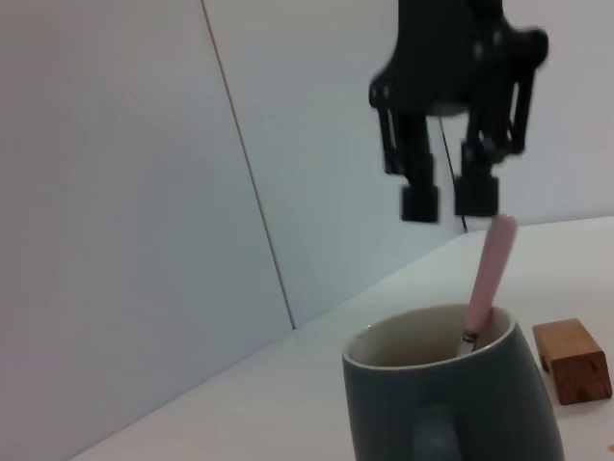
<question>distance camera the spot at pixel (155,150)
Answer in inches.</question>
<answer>22 inches</answer>
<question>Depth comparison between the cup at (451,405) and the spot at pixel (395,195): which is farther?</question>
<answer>the spot at pixel (395,195)</answer>
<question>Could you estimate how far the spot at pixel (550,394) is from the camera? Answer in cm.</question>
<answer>37 centimetres</answer>
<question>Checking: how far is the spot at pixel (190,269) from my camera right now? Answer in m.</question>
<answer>0.57 metres</answer>
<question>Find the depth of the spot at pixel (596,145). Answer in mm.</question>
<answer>801 millimetres</answer>
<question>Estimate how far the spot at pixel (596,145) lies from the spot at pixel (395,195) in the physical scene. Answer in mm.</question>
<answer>274 millimetres</answer>
